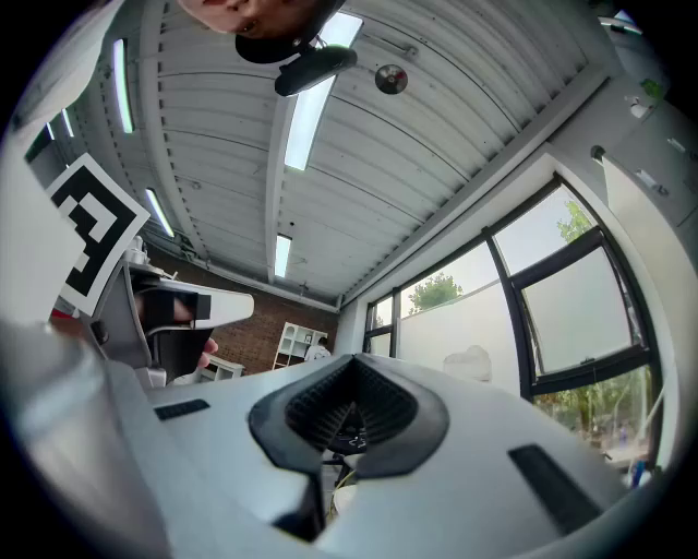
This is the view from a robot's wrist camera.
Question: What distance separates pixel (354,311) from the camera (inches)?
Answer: 133.1

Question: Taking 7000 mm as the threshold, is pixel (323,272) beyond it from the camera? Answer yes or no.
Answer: no

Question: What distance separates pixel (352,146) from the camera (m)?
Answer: 1.273

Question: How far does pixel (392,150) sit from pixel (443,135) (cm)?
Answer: 47.1

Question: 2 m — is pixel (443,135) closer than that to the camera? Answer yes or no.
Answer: yes

